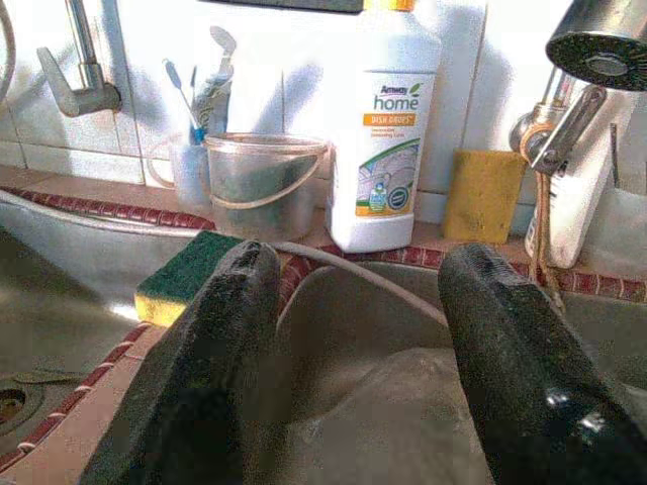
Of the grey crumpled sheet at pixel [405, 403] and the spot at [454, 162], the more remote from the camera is the spot at [454, 162].
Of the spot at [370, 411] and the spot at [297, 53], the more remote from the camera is the spot at [297, 53].
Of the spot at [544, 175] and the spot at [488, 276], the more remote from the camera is the spot at [544, 175].
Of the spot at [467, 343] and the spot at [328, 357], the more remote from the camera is the spot at [328, 357].
